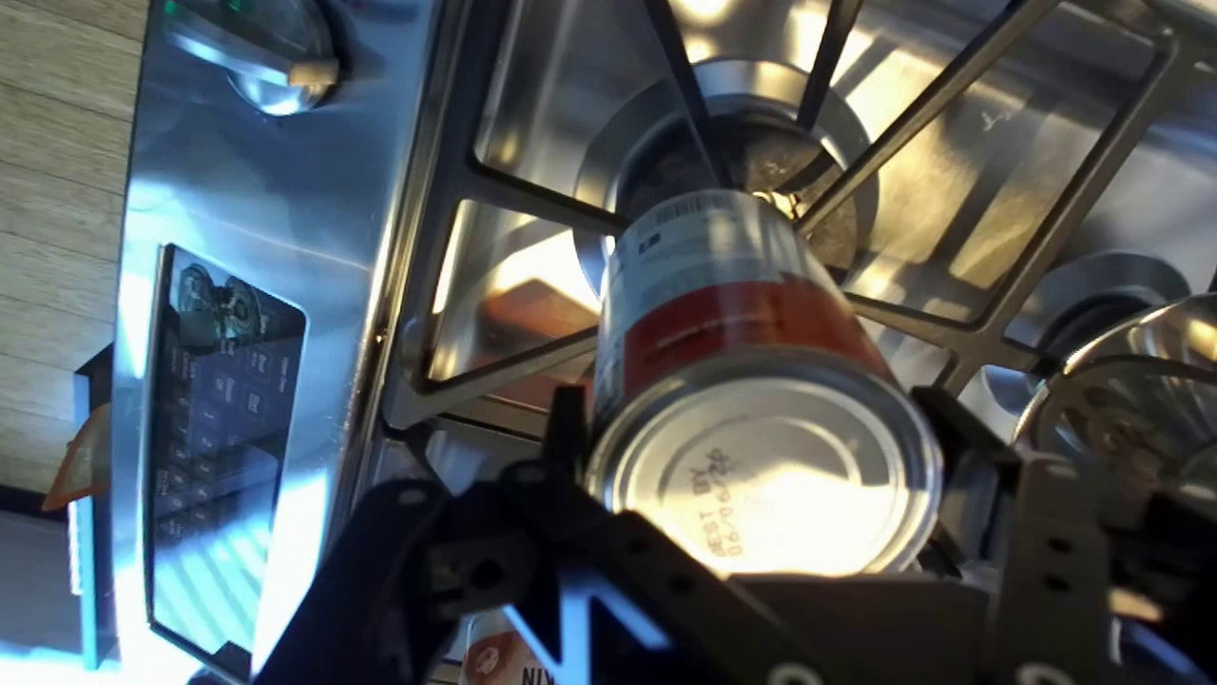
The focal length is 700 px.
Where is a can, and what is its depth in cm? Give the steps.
Position in the image: (766, 450)
Endpoints: (596, 370), (911, 401)
Span in pixels = √((911 − 596)² + (401 − 370)²) = 317 px
Actual span ≈ 6.5 cm
Distance = focal length × actual span ÷ span in pixels = 700 × 6.5 ÷ 317 = 14.4 cm
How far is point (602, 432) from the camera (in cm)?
13.8
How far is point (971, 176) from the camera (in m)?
0.356
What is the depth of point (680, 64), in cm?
26.1
